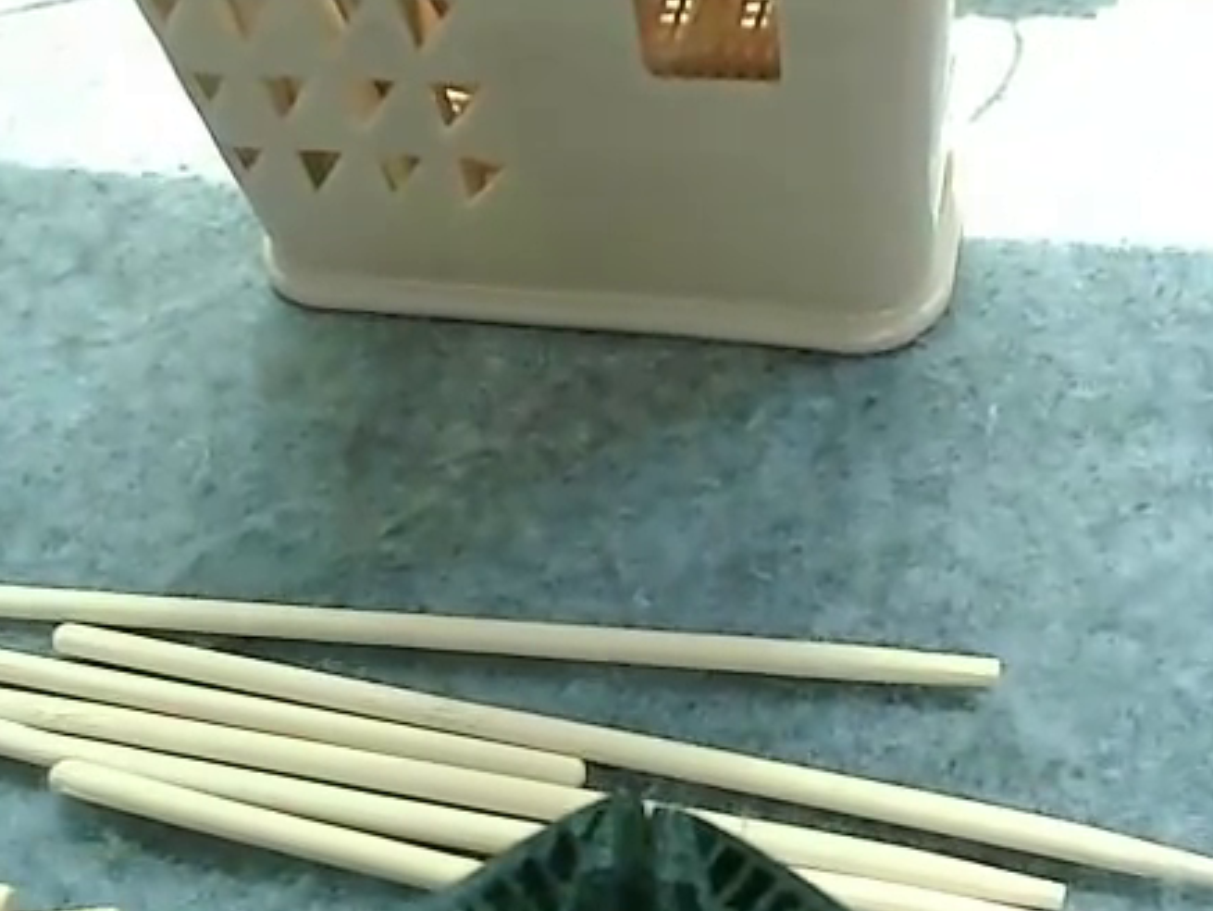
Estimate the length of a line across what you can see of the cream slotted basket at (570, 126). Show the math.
True size ≈ 13.2 cm
Edges: (215, 138), (945, 138)
Size in pixels = 945 - 215 = 730 px
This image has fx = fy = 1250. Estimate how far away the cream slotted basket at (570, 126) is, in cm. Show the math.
Depth = focal length · true size / size in pixels = 1250 · 13.2 / 730 = 22.6 cm
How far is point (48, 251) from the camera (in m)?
0.276
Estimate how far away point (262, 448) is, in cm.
23.9
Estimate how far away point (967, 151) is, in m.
0.268
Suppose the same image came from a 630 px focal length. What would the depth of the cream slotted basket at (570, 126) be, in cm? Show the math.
Depth = focal length · true size / size in pixels = 630 · 13.2 / 730 = 11.4 cm
